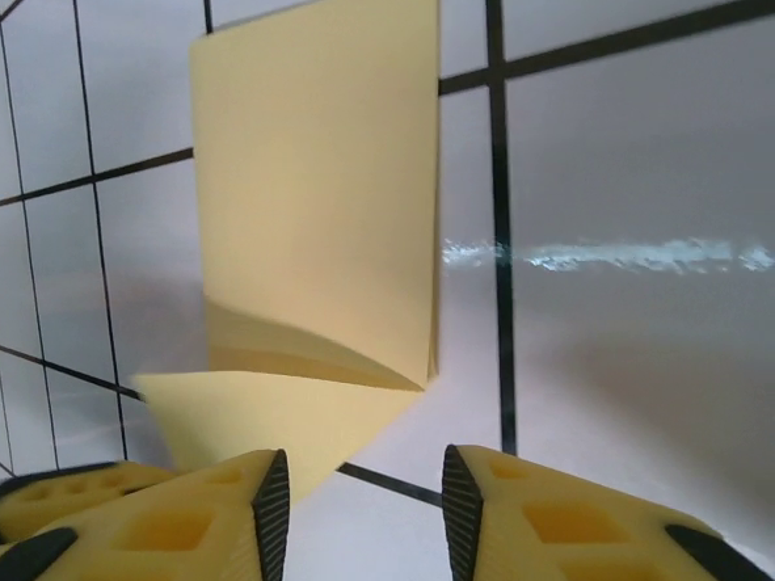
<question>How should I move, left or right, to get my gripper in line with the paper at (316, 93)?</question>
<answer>Left</answer>
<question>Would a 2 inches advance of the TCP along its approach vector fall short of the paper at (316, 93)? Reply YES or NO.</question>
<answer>YES</answer>
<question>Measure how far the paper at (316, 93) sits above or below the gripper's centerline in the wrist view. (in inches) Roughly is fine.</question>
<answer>Up by 2 inches</answer>
